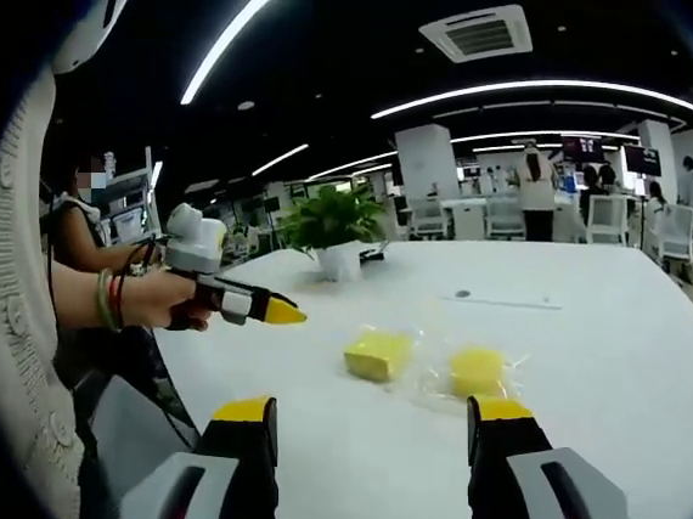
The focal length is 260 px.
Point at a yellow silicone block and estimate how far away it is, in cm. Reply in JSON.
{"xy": [378, 355], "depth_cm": 38.2}
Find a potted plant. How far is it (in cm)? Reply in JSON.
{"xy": [327, 224], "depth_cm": 77.8}
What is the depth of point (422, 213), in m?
3.459
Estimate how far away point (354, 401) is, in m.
0.349
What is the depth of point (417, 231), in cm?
356.2
